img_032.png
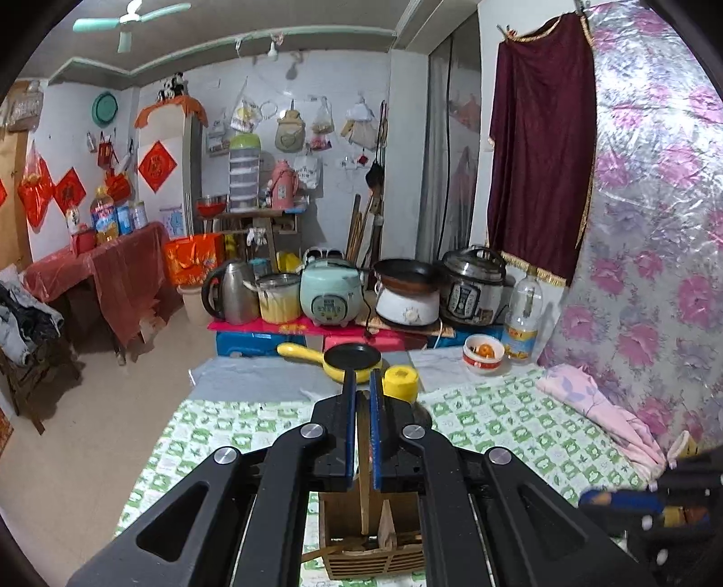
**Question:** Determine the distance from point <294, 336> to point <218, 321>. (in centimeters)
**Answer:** 31.6 cm

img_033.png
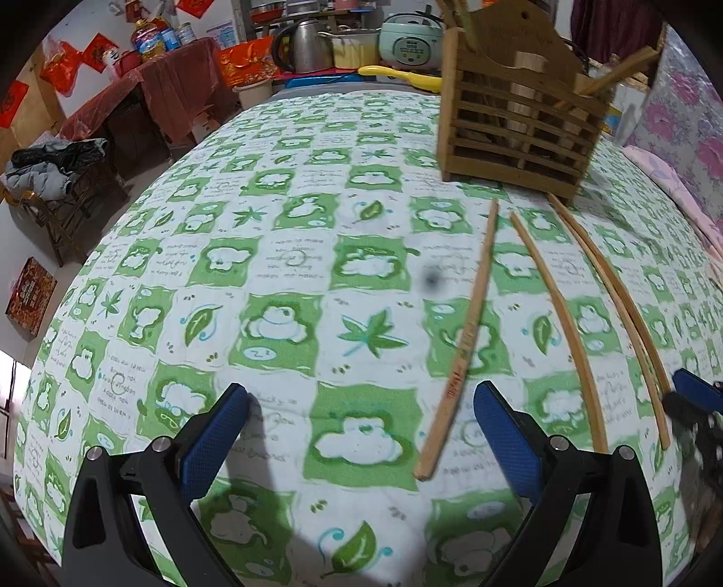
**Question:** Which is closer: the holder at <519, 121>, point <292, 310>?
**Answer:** point <292, 310>

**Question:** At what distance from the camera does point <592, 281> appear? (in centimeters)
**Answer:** 15.2 cm

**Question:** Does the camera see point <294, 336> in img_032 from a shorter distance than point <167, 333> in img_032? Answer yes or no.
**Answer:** yes

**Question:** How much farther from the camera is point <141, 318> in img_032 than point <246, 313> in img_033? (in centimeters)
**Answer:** 124.2 cm

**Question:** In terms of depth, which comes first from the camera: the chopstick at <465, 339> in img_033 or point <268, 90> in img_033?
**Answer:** the chopstick at <465, 339> in img_033

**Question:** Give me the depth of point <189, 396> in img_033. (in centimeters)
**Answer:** 10.9 cm

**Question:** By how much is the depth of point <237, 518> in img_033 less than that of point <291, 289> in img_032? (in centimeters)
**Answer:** 84.4 cm

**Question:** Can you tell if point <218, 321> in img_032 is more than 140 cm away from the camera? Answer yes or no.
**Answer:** no

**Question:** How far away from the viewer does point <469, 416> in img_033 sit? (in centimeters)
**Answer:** 10.7 cm

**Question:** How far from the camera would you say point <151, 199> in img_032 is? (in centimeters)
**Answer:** 168.5 cm

